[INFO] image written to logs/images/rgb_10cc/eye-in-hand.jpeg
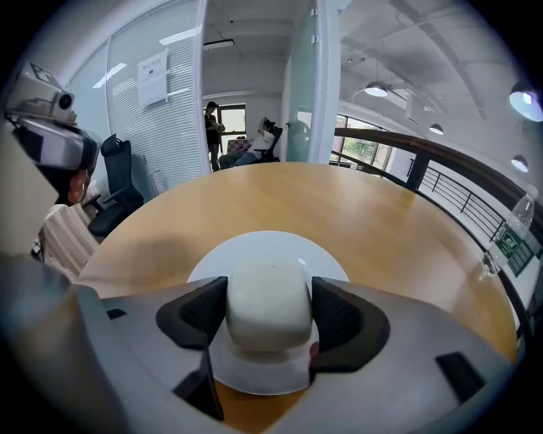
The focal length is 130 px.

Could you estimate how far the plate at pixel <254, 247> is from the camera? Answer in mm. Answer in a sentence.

It's about 148 mm away.

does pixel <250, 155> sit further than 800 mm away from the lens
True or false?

True

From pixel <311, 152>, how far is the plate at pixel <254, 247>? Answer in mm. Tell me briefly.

Somewhere around 1062 mm.

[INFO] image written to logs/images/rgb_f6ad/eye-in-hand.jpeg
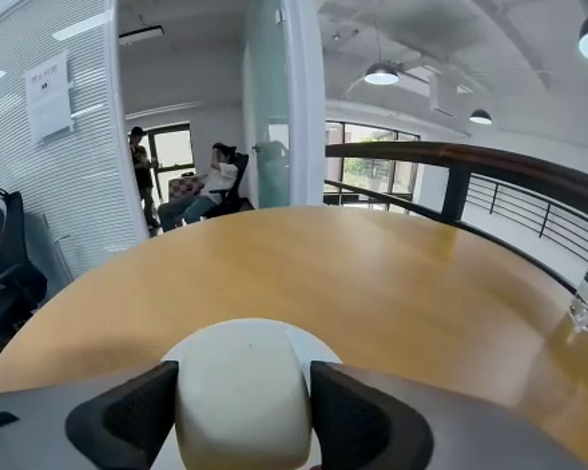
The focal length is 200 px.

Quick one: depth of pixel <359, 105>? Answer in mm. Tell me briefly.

Estimated at 4064 mm.

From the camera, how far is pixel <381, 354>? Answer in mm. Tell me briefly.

164 mm from the camera.

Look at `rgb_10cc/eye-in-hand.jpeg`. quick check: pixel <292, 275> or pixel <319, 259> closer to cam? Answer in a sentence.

Pixel <292, 275> is closest.

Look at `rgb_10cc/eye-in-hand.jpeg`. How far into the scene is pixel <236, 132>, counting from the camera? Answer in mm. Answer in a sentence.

Pixel <236, 132> sits about 3571 mm away.

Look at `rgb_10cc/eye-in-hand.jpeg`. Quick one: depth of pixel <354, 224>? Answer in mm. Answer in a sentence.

Pixel <354, 224> sits about 199 mm away.

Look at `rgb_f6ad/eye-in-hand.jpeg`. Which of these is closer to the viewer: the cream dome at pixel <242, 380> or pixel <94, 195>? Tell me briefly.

Closer: the cream dome at pixel <242, 380>

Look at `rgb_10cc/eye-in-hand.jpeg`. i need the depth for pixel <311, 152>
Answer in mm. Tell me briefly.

Roughly 977 mm from the viewpoint.

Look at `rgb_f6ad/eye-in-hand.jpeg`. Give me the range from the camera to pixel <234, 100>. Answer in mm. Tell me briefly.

3399 mm, roughly.

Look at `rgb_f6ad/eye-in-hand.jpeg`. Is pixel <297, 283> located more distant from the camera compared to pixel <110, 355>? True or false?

True

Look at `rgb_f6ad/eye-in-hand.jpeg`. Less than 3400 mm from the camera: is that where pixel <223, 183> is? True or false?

True

